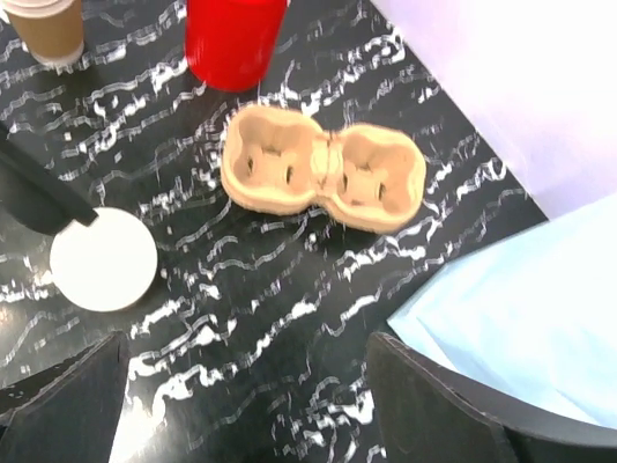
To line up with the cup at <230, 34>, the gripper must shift left.
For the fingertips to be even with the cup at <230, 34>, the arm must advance 41 cm.
